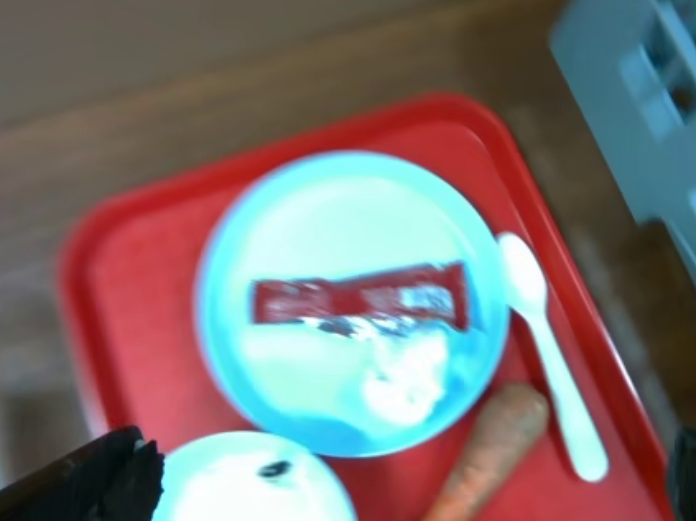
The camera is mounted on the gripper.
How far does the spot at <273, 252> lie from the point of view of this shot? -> 34.7 centimetres
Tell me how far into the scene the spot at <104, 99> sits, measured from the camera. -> 38.5 centimetres
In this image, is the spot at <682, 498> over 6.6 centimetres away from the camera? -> Yes
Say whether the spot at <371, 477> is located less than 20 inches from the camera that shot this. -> Yes
